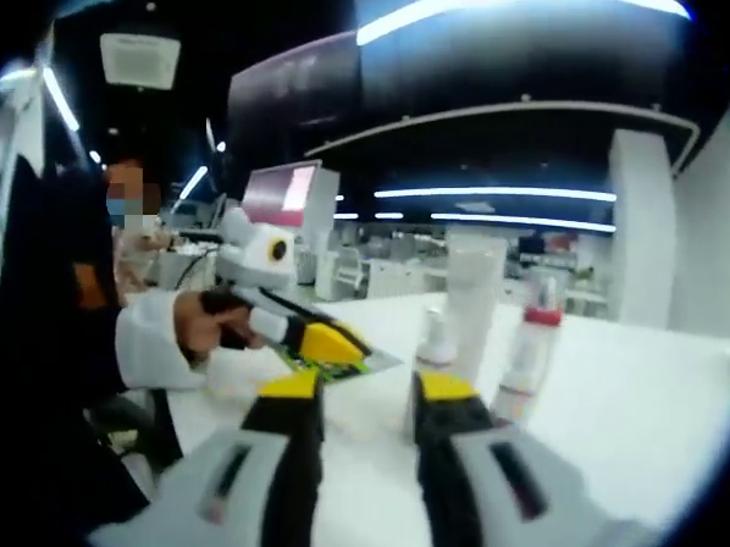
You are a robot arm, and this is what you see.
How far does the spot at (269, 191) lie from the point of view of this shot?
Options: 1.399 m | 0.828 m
0.828 m
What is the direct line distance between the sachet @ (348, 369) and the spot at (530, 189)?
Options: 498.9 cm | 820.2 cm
498.9 cm
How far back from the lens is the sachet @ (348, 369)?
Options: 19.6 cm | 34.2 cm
34.2 cm
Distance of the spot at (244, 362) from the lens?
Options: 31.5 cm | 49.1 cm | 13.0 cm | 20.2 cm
31.5 cm
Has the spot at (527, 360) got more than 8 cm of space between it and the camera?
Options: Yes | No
Yes
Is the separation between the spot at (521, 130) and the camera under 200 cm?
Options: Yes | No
No
